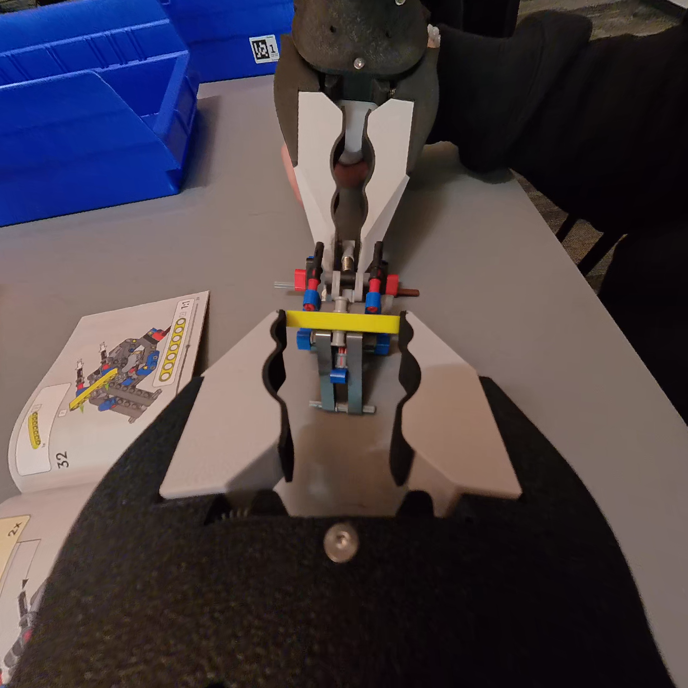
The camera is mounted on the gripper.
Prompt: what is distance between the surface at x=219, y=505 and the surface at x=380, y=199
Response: about 16.1 cm

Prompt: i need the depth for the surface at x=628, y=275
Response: about 21.1 cm

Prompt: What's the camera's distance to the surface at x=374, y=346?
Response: about 16.8 cm

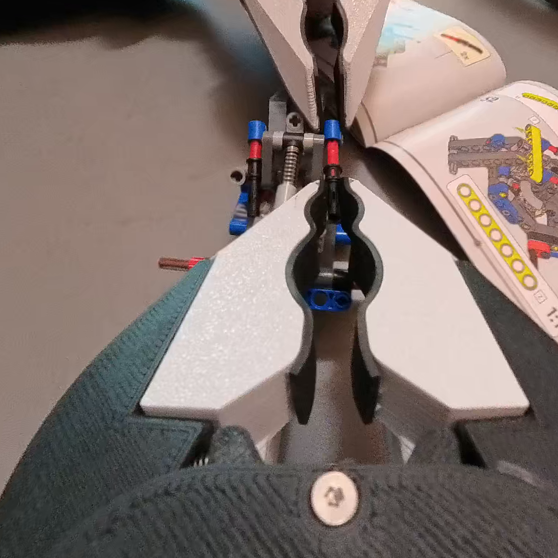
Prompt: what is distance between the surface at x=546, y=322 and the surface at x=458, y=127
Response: about 10.4 cm

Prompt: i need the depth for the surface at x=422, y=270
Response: about 8.8 cm

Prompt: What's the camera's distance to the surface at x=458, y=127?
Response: about 18.8 cm

